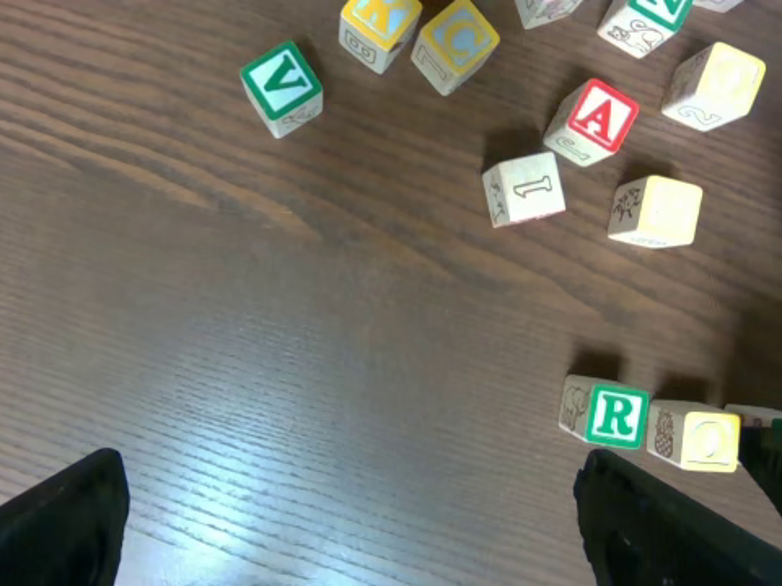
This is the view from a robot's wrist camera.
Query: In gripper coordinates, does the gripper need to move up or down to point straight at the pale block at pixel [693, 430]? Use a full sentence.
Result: In the end effector's frame, pointing straight at the pale block at pixel [693, 430] requires the gripper to move down.
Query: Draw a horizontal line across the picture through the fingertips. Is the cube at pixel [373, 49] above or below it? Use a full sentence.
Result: In the picture, the cube at pixel [373, 49] is above the fingertips.
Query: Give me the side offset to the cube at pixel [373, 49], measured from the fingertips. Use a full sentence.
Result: Taken left-right from the claw, the cube at pixel [373, 49] is located 13 mm to the right.
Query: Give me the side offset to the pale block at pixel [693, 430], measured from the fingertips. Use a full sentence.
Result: Taken left-right from the claw, the pale block at pixel [693, 430] is located 175 mm to the right.
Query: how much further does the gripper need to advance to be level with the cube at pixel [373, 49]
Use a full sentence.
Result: Depth-wise, along the approach, the cube at pixel [373, 49] lies in front of the fingers by 221 mm.
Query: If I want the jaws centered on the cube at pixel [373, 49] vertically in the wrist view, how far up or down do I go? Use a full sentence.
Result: From the hand camera's perspective, the cube at pixel [373, 49] is offset from the gripper centerline by 66 mm up.
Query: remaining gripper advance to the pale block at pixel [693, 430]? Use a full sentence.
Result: The approach depth from the fingertips to the pale block at pixel [693, 430] is about 137 mm.
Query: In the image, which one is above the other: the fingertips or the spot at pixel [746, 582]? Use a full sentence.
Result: The fingertips appear above the spot at pixel [746, 582] in the image.
